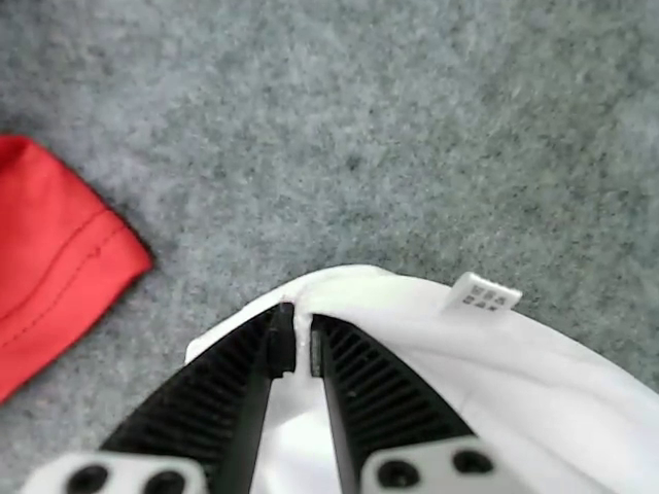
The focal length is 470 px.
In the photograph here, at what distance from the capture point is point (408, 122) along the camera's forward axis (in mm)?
116

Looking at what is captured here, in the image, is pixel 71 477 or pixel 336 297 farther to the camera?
pixel 336 297

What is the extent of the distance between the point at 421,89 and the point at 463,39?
0.015 m

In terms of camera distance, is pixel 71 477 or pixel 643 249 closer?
pixel 71 477

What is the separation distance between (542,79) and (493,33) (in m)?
0.016

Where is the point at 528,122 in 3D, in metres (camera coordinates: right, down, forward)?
(0.053, -0.029, 0.116)

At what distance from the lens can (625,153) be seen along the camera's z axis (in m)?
0.118

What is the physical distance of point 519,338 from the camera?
0.121 metres

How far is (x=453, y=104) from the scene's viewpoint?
0.116 meters

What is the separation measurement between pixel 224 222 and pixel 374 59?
5.5cm

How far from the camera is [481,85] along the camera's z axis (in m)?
0.115

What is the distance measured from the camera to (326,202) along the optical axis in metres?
0.120

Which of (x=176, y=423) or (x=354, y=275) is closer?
(x=176, y=423)

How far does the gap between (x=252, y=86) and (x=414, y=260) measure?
60 millimetres

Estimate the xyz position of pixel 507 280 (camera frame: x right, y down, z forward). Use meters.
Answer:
(0.050, 0.010, 0.124)

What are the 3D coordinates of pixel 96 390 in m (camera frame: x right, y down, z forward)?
(-0.061, 0.041, 0.130)

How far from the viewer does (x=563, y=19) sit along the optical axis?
4.41 inches

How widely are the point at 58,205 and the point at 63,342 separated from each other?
34 millimetres

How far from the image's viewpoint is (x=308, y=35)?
0.113 meters

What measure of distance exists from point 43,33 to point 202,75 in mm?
39

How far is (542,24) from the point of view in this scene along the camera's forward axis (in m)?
0.112
